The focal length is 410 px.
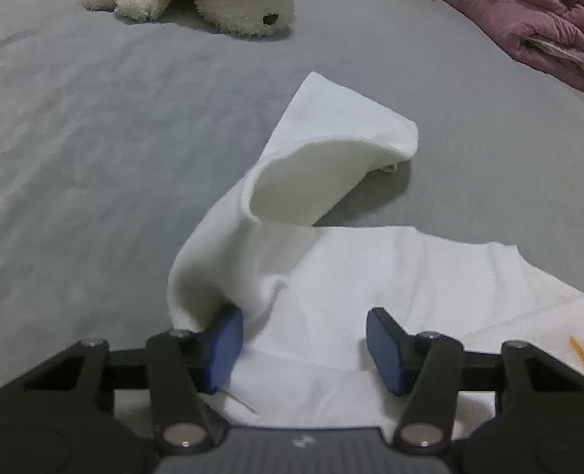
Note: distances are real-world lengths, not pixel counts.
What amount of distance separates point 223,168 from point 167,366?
0.164m

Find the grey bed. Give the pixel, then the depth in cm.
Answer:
[35,164], 19.6 cm

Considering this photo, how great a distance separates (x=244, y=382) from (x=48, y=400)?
0.277ft

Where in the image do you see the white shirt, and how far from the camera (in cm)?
[361,272], 19.4 cm

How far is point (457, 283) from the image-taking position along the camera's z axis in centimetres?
20.4

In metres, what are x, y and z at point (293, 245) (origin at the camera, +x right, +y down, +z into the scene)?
(0.001, 0.004, 0.191)

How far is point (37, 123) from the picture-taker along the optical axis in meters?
0.220

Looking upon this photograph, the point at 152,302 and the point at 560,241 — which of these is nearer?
the point at 152,302

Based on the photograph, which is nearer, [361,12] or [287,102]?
[287,102]

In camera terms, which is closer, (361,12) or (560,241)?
(560,241)

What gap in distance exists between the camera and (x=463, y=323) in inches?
7.32

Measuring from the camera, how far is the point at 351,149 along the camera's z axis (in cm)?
20.1

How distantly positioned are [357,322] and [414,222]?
9.5 cm

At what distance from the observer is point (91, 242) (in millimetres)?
173

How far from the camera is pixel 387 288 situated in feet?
0.626

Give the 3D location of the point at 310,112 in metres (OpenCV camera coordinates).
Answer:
(0.011, -0.080, 0.252)

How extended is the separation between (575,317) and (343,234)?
0.125 meters

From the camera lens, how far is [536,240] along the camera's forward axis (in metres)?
0.254

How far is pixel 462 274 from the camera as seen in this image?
0.683 feet
